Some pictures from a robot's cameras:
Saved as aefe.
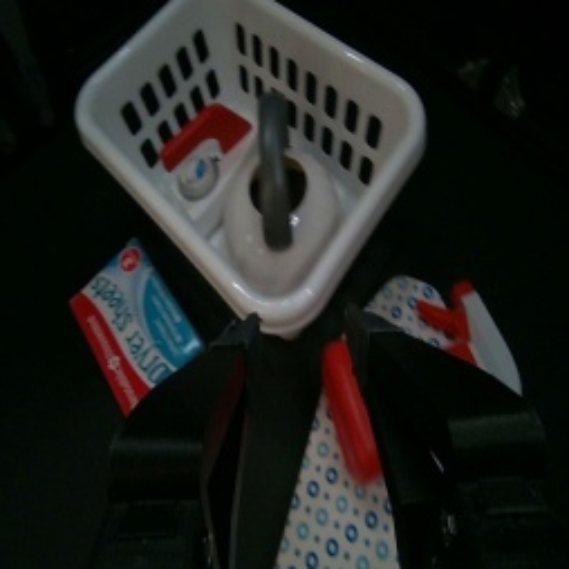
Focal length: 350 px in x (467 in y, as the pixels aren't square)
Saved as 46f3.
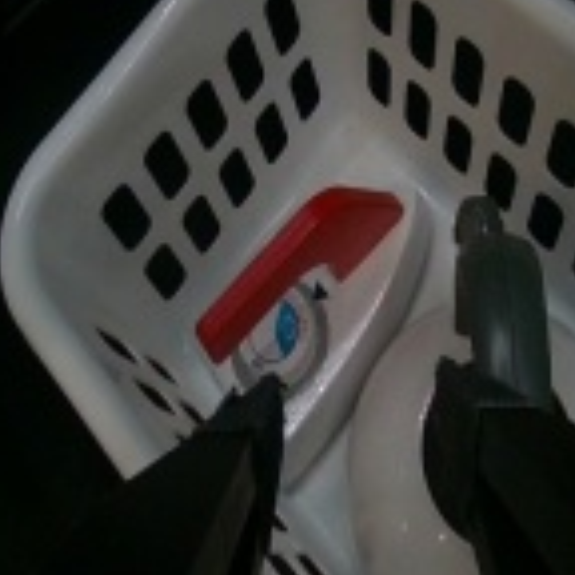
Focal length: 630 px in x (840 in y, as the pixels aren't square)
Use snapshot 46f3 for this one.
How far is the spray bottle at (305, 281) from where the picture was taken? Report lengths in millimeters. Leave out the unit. 282
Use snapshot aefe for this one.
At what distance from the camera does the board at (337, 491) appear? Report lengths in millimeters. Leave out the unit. 262
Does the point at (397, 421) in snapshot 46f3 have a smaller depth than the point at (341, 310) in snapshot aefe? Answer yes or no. Yes.
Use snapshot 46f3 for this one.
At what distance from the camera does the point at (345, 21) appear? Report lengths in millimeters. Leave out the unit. 303
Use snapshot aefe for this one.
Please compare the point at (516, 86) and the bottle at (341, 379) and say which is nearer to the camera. bottle at (341, 379)
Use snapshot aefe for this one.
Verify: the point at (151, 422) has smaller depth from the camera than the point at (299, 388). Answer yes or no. Yes.
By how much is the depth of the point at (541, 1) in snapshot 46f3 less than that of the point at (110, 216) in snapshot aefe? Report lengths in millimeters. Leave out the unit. 190
